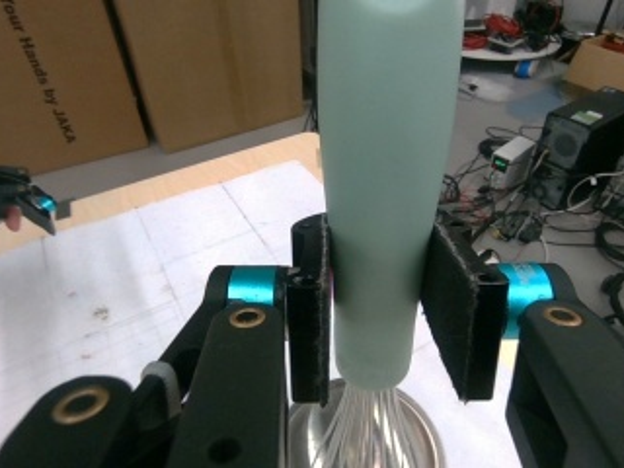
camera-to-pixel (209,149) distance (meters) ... 2.07
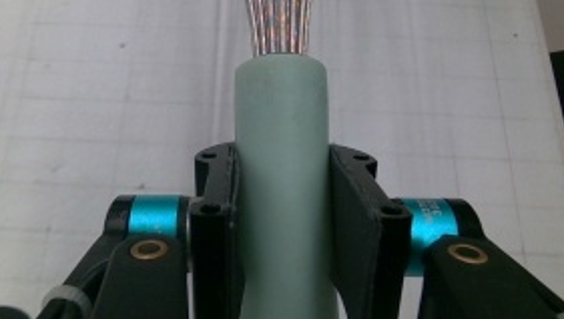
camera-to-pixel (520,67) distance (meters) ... 0.21
